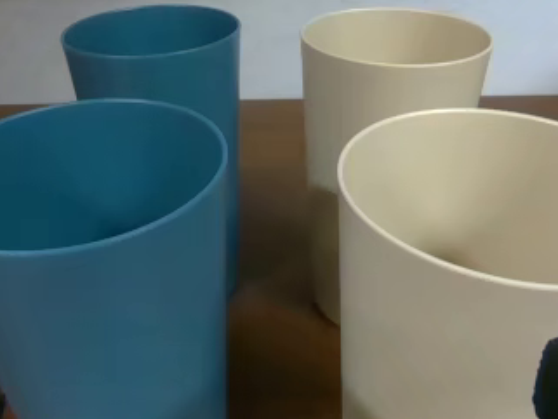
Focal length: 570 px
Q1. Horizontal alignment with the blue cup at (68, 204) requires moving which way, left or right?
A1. left

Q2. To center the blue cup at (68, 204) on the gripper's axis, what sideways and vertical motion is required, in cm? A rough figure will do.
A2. left: 7 / down: 3

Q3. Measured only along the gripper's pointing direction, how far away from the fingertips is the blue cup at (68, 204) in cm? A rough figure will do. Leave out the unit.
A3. 11

